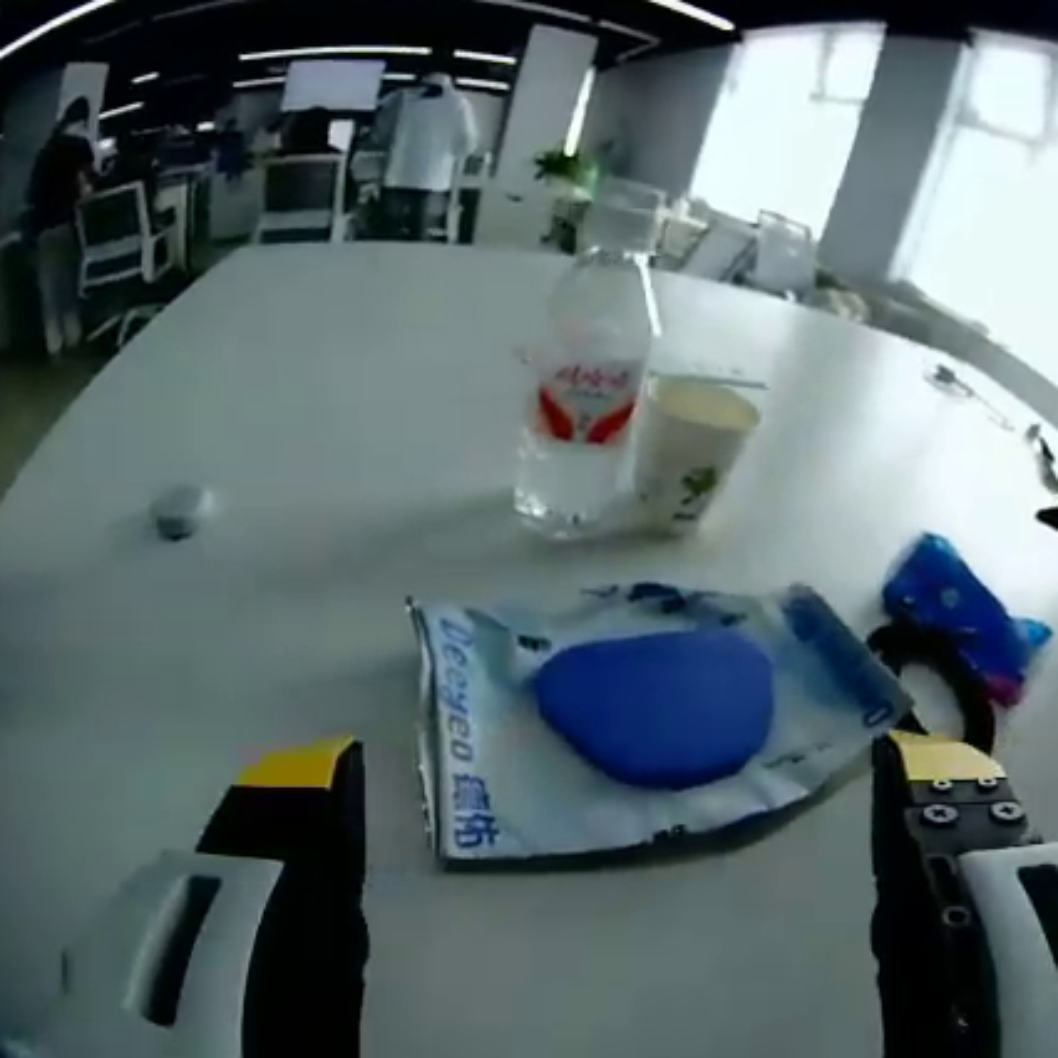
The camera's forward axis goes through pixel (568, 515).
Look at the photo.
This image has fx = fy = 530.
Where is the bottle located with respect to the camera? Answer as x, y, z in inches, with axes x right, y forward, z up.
[-0.1, 8.6, 3.3]

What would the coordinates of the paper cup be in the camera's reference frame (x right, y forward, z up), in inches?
[1.9, 10.4, 1.9]

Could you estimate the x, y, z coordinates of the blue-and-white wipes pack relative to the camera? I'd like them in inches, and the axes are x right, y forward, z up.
[-1.3, 6.6, -3.8]

